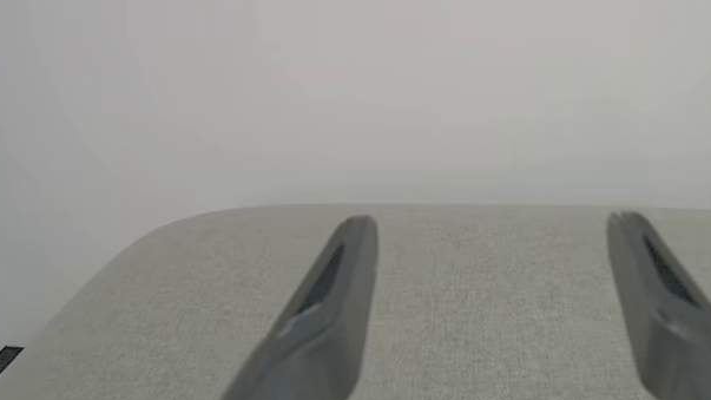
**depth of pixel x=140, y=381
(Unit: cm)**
The depth is 34 centimetres.

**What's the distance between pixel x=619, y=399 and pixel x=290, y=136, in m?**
Around 0.40 metres, point to point.

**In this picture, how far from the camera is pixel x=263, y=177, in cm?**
61 centimetres from the camera.

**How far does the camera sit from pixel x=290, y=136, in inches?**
About 23 inches from the camera.

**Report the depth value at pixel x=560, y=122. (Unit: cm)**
About 53 centimetres.

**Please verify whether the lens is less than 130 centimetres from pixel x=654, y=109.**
yes

